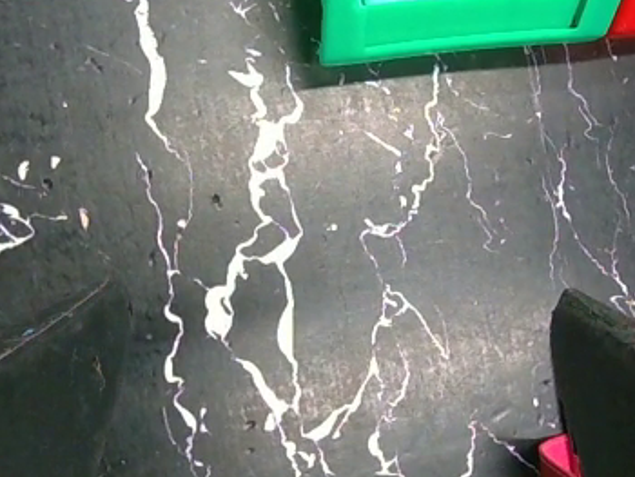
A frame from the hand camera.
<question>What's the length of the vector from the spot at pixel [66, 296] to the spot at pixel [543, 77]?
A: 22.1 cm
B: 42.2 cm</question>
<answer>A</answer>
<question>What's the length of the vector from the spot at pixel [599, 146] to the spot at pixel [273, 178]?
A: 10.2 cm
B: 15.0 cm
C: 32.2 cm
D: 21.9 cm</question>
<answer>B</answer>
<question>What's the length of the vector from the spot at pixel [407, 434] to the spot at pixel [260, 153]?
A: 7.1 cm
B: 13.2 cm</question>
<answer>B</answer>
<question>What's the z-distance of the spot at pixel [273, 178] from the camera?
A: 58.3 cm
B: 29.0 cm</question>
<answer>B</answer>
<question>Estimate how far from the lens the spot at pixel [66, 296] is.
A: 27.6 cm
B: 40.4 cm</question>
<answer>A</answer>
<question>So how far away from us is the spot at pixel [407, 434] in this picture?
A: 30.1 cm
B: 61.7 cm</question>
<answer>A</answer>
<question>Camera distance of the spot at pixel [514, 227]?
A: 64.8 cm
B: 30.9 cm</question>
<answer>B</answer>
